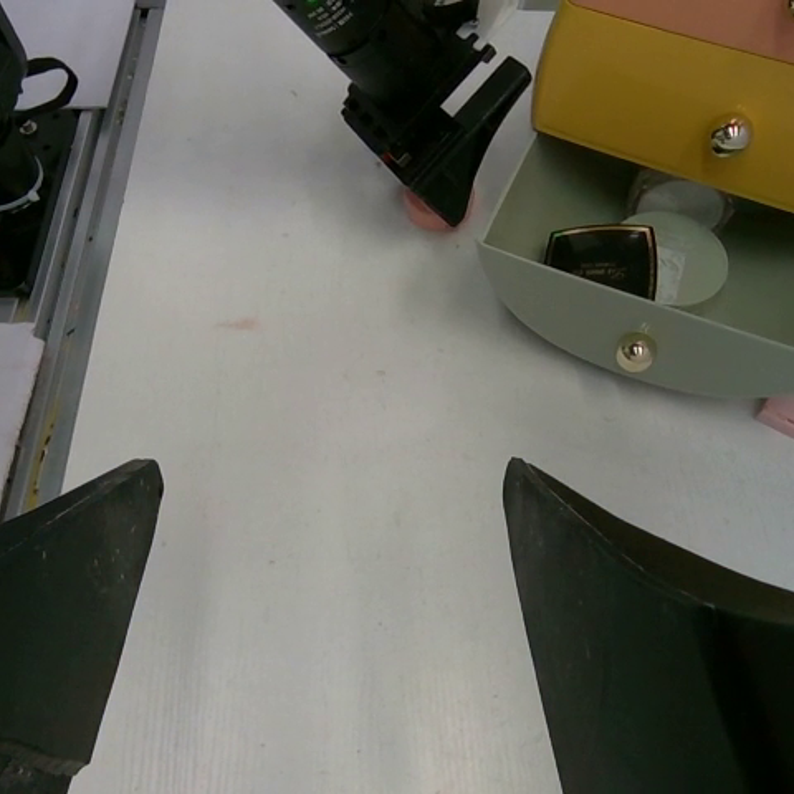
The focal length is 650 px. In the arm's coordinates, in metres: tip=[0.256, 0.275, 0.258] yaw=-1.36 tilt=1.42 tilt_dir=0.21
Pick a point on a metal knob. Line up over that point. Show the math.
Metal knob: pixel (730, 136)
Going straight down, the gripper lands at: (338, 656)
Gap right in the image ≈ 0.207 m
Gap up in the image ≈ 0.241 m
Image right, in the arm's axes = (cos(yaw), sin(yaw)) = (cos(-1.36), sin(-1.36)) = (0.209, -0.978)
Image up, in the arm's axes = (-sin(yaw), cos(yaw)) = (0.978, 0.209)
Move = gap right × image right + gap up × image up = 0.207 × (0.209, -0.978) + 0.241 × (0.978, 0.209) = (0.279, -0.152) m
Goal = tip + move = (0.256, 0.275) + (0.279, -0.152) = (0.535, 0.123) m
Length of the move = √(0.279² + (-0.152)²) = 0.318 m
Lined up already (within 0.02 m)? 0.318 ≥ 0.02, so no
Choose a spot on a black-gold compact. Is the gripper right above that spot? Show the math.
Black-gold compact: pixel (612, 255)
Going straight down, the gripper lands at: (338, 656)
Gap right in the image ≈ 0.165 m
Gap up in the image ≈ 0.221 m
Image right, in the arm's axes = (cos(yaw), sin(yaw)) = (cos(-1.36), sin(-1.36)) = (0.209, -0.978)
Image up, in the arm's axes = (-sin(yaw), cos(yaw)) = (0.978, 0.209)
Move = gap right × image right + gap up × image up = 0.165 × (0.209, -0.978) + 0.221 × (0.978, 0.209) = (0.251, -0.115) m
Goal = tip + move = (0.256, 0.275) + (0.251, -0.115) = (0.507, 0.160) m
Length of the move = √(0.251² + (-0.115)²) = 0.276 m
Lined up (within 0.02 m)? 0.276 ≥ 0.02, so no
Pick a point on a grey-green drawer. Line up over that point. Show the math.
Grey-green drawer: pixel (789, 326)
Going straight down, the gripper lands at: (338, 656)
Gap right in the image ≈ 0.263 m
Gap up in the image ≈ 0.172 m
Image right, in the arm's axes = (cos(yaw), sin(yaw)) = (cos(-1.36), sin(-1.36)) = (0.209, -0.978)
Image up, in the arm's axes = (-sin(yaw), cos(yaw)) = (0.978, 0.209)
Move = gap right × image right + gap up × image up = 0.263 × (0.209, -0.978) + 0.172 × (0.978, 0.209) = (0.223, -0.221) m
Goal = tip + move = (0.256, 0.275) + (0.223, -0.221) = (0.479, 0.054) m
Length of the move = √(0.223² + (-0.221)²) = 0.314 m
Lined up already (within 0.02 m)? 0.314 ≥ 0.02, so no
